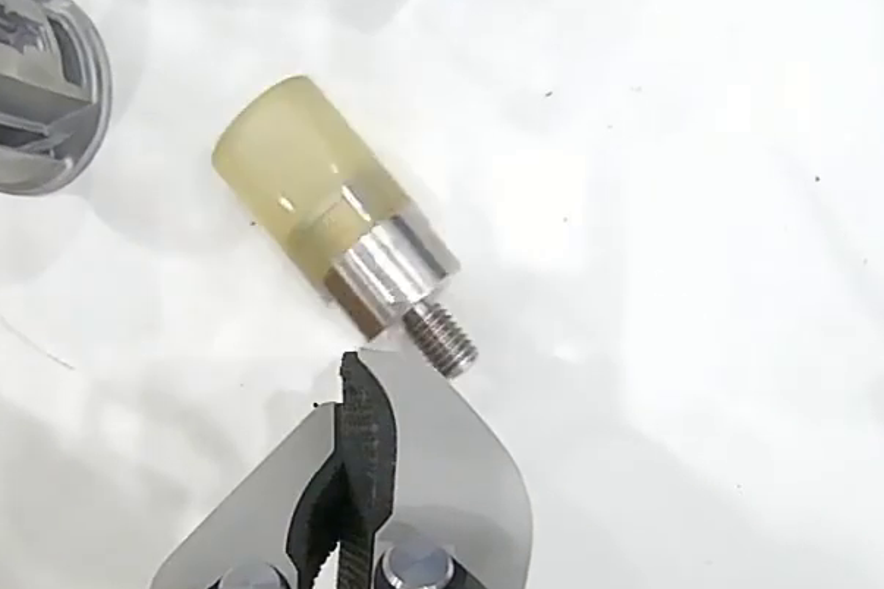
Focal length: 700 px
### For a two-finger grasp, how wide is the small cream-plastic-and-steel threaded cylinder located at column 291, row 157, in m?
About 0.024 metres

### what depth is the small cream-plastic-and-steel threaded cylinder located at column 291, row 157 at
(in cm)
About 12.8 centimetres

